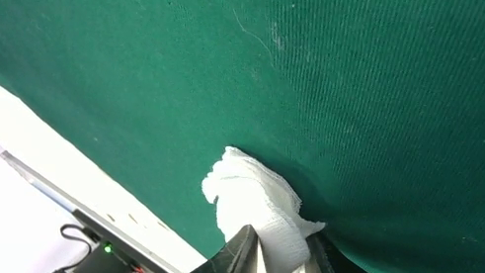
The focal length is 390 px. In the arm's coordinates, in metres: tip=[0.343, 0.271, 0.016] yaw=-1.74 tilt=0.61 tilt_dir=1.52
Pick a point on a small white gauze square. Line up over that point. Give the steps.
Small white gauze square: at (257, 202)
Spot straight below the gripper: (280, 232)
Gap right in the image ≈ -0.007 m
Gap up in the image ≈ 0.021 m
Image right, in the arm's axes = (cos(yaw), sin(yaw)) = (cos(-1.74), sin(-1.74)) = (-0.168, -0.986)
Image up, in the arm's axes = (-sin(yaw), cos(yaw)) = (0.986, -0.168)
Move = gap right × image right + gap up × image up = -0.007 × (-0.168, -0.986) + 0.021 × (0.986, -0.168) = (0.022, 0.003) m
Target = tip + move = (0.343, 0.271) + (0.022, 0.003) = (0.365, 0.274) m
Length of the move = √(0.022² + 0.003²) = 0.022 m
Lined up to begin with (within 0.02 m)? 0.022 ≥ 0.02, so no
